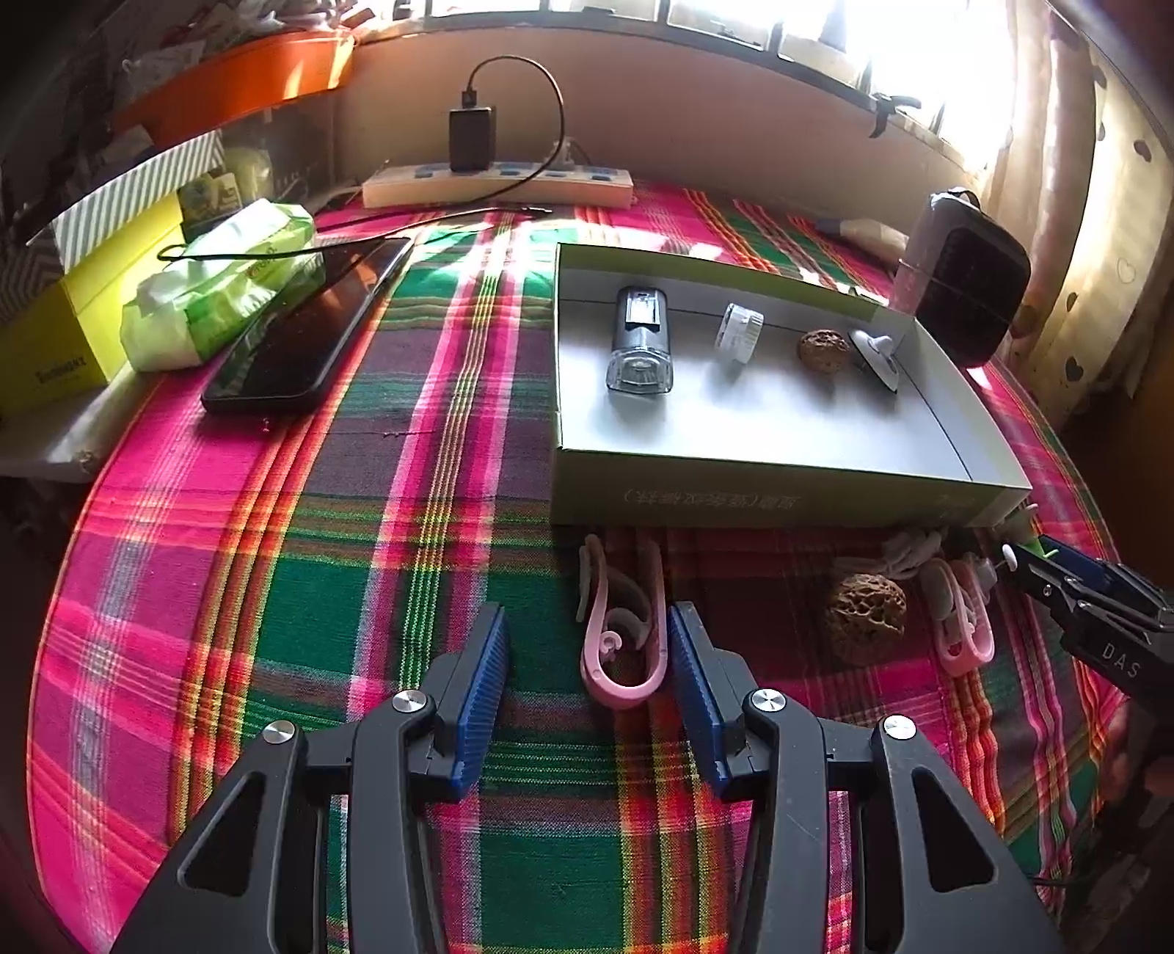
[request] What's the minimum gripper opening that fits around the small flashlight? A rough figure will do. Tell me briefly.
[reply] About 2 cm.
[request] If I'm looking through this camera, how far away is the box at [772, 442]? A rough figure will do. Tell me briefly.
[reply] Estimated at 18 cm.
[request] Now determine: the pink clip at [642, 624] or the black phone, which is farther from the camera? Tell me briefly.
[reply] The black phone, it's more distant.
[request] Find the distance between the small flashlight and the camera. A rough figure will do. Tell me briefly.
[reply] 18 cm from the camera.
